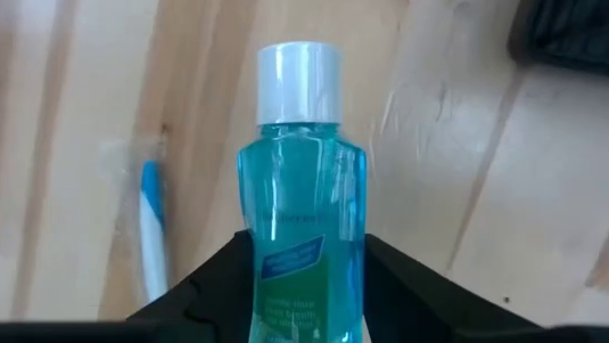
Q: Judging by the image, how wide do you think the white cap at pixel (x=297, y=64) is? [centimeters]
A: 2.0
